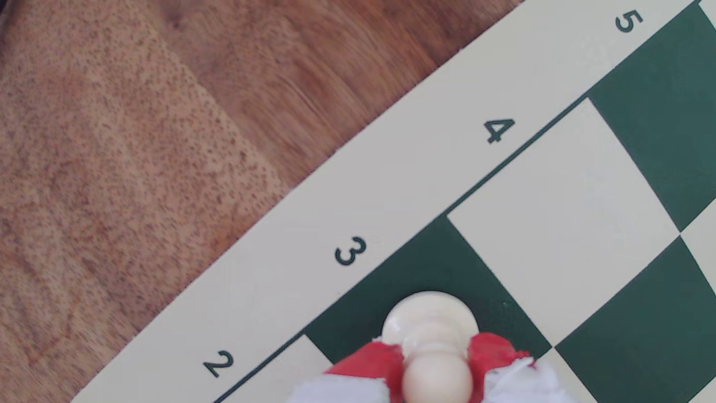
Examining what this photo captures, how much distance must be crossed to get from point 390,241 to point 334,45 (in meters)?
0.040

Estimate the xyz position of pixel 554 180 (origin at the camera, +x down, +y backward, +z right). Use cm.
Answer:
(-0.4, -12.1, 3.9)

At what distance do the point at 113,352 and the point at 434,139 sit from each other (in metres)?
0.084

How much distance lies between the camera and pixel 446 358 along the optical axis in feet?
0.345

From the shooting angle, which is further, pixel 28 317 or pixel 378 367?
pixel 28 317

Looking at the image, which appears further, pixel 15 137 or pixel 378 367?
pixel 15 137

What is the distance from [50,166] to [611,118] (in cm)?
12.0

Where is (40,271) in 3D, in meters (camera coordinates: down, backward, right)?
(0.015, -0.127, -0.074)

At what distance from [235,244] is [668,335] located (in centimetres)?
9.5

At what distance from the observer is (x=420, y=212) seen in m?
0.122

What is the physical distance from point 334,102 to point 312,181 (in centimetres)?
1.6

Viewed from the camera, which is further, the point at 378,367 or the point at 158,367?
the point at 158,367

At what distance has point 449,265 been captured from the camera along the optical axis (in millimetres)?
123

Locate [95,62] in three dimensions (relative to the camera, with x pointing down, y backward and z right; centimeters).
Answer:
(-3.0, -12.1, -5.7)

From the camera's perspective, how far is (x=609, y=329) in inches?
4.89

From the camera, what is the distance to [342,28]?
119 mm

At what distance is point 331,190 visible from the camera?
0.122 metres

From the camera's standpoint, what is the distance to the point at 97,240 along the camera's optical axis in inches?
4.95

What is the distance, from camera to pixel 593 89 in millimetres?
119

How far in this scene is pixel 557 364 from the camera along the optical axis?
125mm

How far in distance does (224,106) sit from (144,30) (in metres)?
0.025
